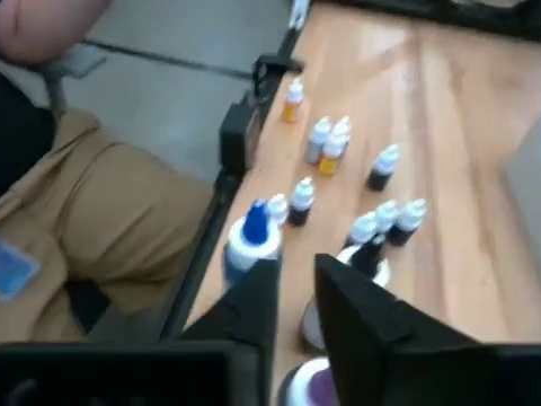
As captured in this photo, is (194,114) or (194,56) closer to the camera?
(194,114)

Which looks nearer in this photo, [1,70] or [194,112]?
[1,70]

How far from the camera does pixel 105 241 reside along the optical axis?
52.4cm

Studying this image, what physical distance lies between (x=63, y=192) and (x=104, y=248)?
0.333ft

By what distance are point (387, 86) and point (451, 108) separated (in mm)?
84

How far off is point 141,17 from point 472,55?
2.299 m

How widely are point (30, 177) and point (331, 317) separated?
55.5cm

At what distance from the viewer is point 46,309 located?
18.24 inches

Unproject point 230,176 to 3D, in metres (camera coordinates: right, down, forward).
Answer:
(-0.038, -0.025, 0.346)

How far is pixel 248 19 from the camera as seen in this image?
240.6 centimetres

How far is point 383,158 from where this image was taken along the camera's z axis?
0.330 meters

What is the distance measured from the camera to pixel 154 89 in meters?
1.822

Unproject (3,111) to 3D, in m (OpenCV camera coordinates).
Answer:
(-0.364, -0.125, 0.487)

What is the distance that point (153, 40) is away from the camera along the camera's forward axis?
2.149 meters

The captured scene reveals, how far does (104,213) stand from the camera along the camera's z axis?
20.79 inches

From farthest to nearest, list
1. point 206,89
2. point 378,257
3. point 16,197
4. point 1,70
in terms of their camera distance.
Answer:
point 206,89
point 1,70
point 16,197
point 378,257

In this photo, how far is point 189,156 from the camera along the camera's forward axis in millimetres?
1535

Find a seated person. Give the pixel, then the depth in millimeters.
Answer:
[35,227], 501 millimeters
